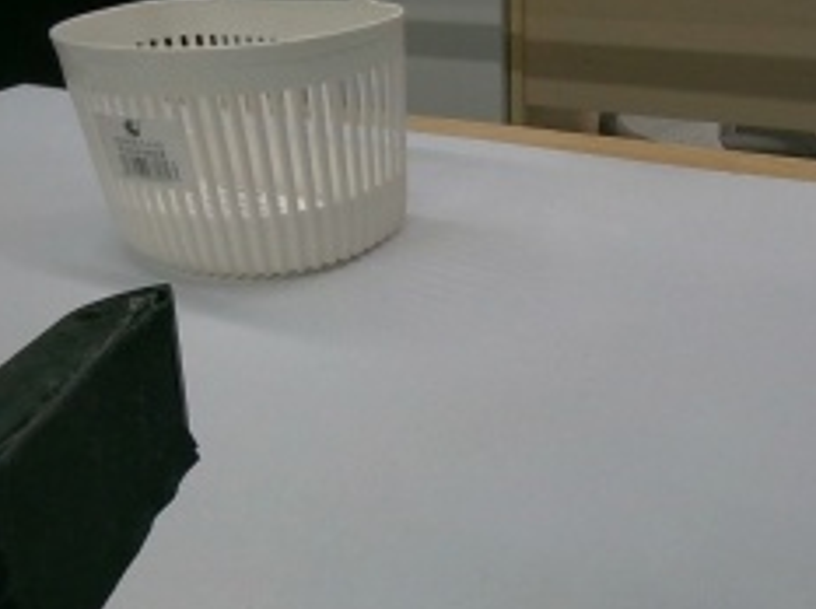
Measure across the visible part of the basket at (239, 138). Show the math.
Real size ≈ 14.5 cm
Opposite edges: (84, 140), (404, 37)
Size in the image = sqrt((404 - 84)^2 + (140 - 37)^2) = 336 px
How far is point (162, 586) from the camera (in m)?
0.19
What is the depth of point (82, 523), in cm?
7.1
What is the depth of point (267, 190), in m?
0.31
